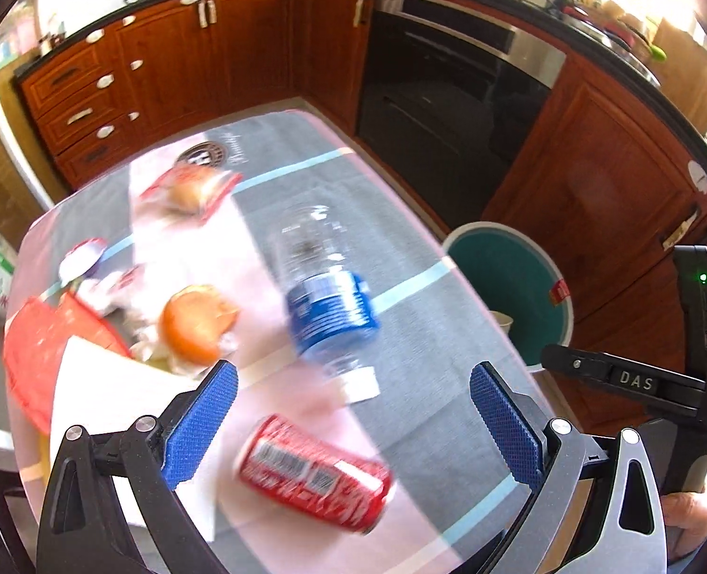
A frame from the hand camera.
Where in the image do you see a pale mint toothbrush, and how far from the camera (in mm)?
I can't answer that: there isn't a pale mint toothbrush in the photo.
500 mm: is point <177, 122> farther than that from the camera?
yes
What distance separates the worktop at <407, 242> from the camera, in mm?
approx. 301 mm
